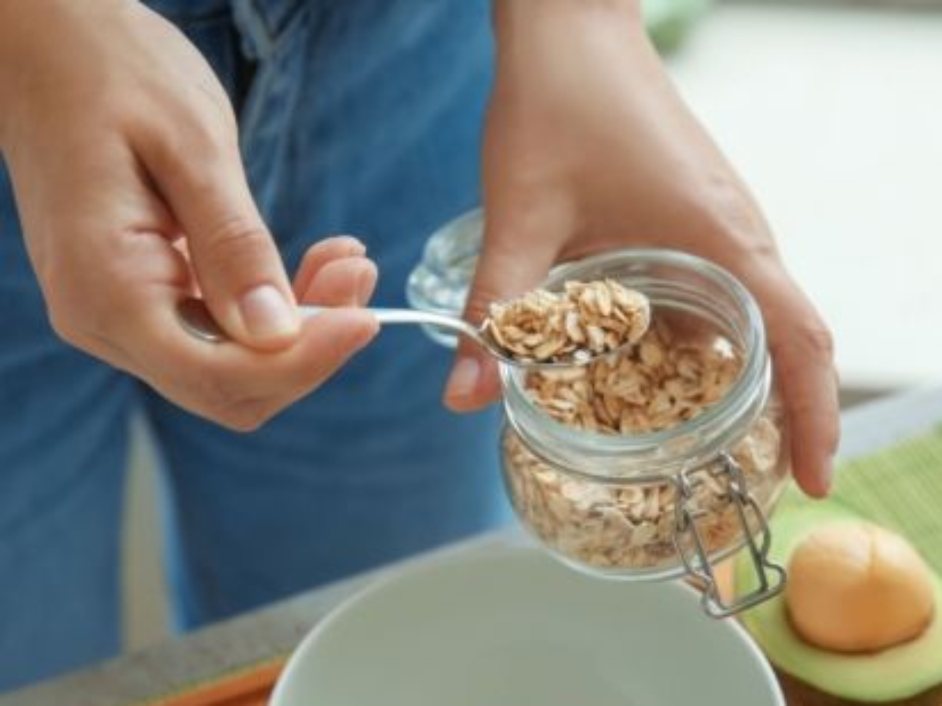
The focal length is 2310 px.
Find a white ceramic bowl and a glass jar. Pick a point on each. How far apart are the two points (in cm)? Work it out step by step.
White ceramic bowl: pixel (517, 686), depth ≈ 72.5 cm
Glass jar: pixel (641, 471), depth ≈ 61.8 cm
Difference in the image plane ≈ 7.3 cm
Depth difference = 72.5 − 61.8 = 10.7 cm
Straight-line distance = √(difference in the image plane² + depth difference²) = √(7.3² + 10.7²) = 13.0 cm
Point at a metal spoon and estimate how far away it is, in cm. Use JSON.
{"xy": [401, 316], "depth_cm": 61.6}
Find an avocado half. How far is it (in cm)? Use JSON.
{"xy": [860, 675], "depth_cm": 69.7}
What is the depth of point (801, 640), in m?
0.71
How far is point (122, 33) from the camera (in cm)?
61.7
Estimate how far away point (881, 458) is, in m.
0.81
